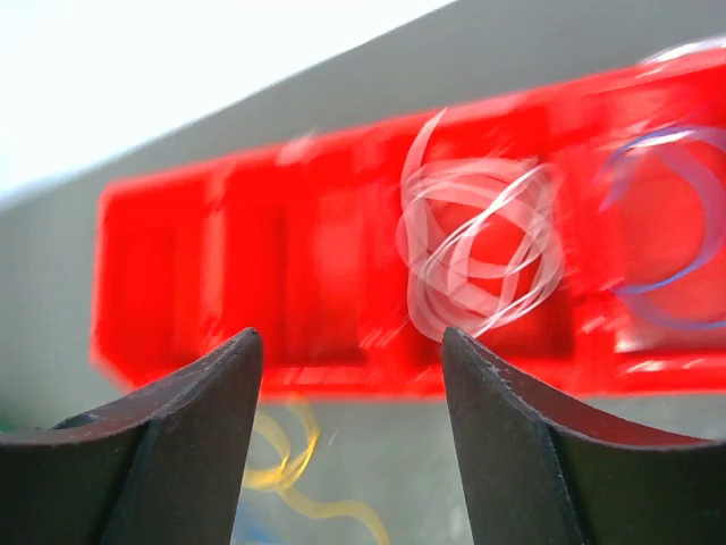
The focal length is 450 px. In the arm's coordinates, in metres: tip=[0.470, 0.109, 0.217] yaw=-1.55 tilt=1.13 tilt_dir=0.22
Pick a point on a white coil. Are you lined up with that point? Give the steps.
White coil: pixel (477, 250)
Spot straight below the gripper: (453, 356)
Offset right in the image ≈ 0.022 m
Offset up in the image ≈ 0.078 m
Image right, in the arm's axes = (cos(yaw), sin(yaw)) = (cos(-1.55), sin(-1.55)) = (0.021, -1.000)
Image up, in the arm's axes = (-sin(yaw), cos(yaw)) = (1.000, 0.021)
Move = offset right * image right + offset up * image up = 0.022 * (0.021, -1.000) + 0.078 * (1.000, 0.021) = (0.078, -0.020) m
Goal = tip + move = (0.470, 0.109) + (0.078, -0.020) = (0.548, 0.089) m
Distance to move = sqrt(0.078^2 + (-0.020)^2) = 0.081 m
Lined up (within 0.02 m)? 0.081 >= 0.02, so no
